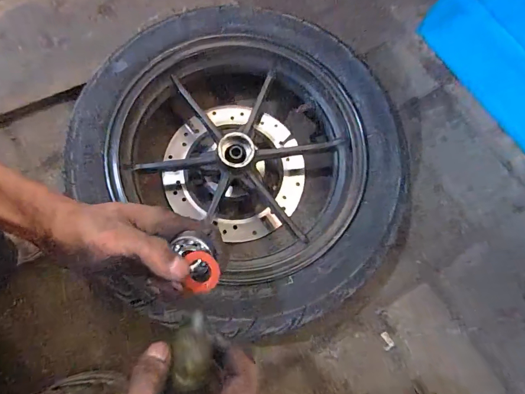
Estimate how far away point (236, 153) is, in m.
0.416
